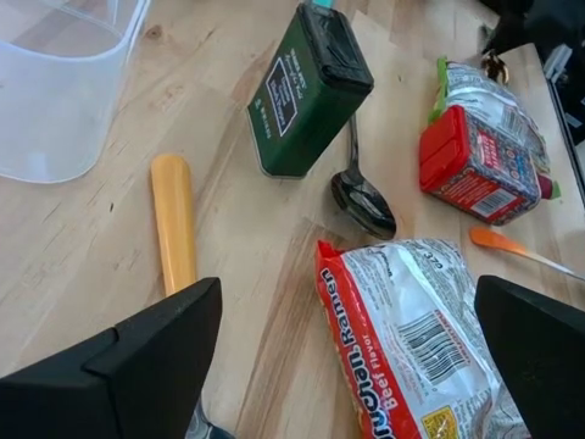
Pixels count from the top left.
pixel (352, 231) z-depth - 0.257 m
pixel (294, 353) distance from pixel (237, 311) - 0.036 m
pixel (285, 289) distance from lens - 0.216 m
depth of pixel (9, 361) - 0.152 m
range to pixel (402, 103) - 0.361 m
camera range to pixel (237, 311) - 0.198 m
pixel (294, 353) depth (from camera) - 0.199 m
